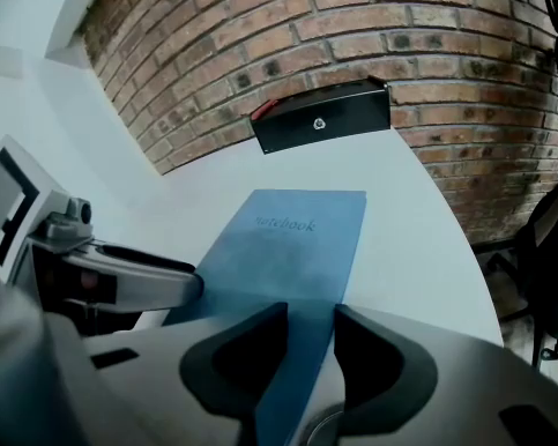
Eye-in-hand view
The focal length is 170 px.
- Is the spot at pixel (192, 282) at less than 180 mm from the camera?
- Yes
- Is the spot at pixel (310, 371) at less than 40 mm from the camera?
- No
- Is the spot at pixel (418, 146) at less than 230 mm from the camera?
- No
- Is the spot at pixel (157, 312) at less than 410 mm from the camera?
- Yes
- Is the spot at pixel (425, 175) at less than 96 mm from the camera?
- No
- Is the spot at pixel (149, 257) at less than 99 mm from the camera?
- No
